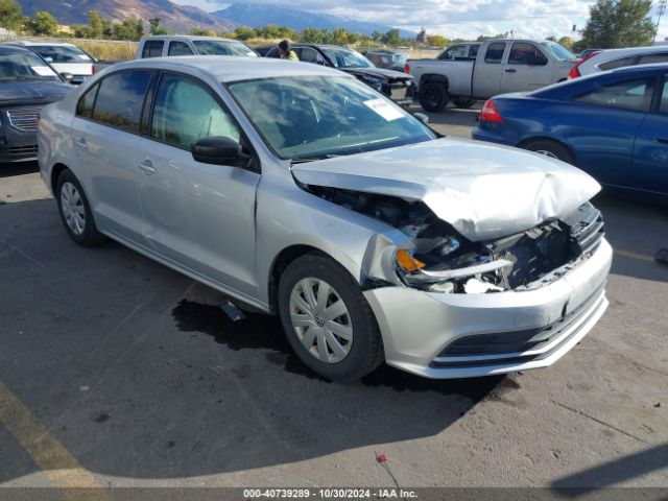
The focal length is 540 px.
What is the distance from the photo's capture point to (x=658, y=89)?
561cm

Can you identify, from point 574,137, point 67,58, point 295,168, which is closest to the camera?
point 295,168

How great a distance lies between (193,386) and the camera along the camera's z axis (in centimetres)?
306

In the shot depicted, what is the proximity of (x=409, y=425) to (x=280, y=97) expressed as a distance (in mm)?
2222

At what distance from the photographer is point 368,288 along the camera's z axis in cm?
266

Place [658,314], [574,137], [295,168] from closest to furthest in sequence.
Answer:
[295,168]
[658,314]
[574,137]

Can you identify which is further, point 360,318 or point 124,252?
point 124,252

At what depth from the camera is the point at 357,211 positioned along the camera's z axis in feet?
9.41

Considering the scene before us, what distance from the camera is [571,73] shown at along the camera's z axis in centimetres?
949

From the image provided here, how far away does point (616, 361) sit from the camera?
10.8ft

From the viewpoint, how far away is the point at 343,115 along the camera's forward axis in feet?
12.4

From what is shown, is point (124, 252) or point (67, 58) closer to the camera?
point (124, 252)

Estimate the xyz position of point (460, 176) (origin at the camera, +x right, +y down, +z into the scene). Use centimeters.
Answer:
(68, -40, 292)

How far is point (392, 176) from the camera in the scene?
2852mm

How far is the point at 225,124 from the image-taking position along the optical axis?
344 centimetres

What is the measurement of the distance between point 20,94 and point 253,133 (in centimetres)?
636

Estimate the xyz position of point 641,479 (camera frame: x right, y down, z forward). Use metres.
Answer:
(1.37, 1.02, 2.42)

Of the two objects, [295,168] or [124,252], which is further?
[124,252]

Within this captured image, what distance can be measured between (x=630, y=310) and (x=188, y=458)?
322cm

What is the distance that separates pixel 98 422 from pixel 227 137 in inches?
69.1

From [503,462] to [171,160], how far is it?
2.74 m

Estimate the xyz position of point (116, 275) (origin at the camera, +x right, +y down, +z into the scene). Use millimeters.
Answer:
(-1808, 204, 4504)

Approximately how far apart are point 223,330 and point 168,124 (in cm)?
151
